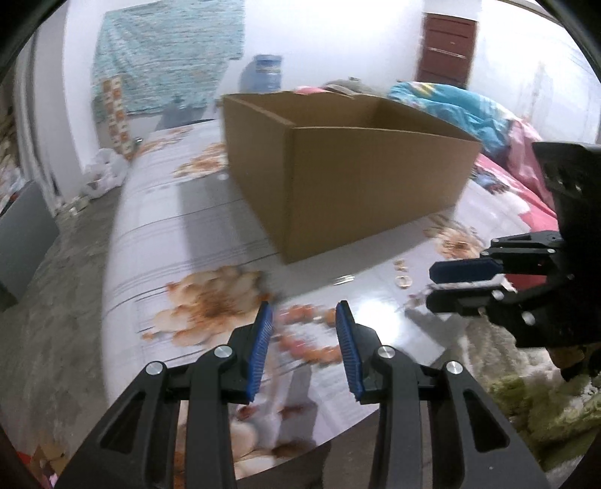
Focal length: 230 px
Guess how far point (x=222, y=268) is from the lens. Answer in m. Looks like 0.18m.
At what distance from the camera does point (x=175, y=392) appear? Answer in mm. I'd estimate 62mm.
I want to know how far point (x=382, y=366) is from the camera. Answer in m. About 0.07m.
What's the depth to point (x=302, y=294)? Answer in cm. The camera is 17cm from point (x=302, y=294).
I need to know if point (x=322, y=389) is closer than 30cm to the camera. Yes
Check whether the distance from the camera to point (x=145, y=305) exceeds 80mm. Yes
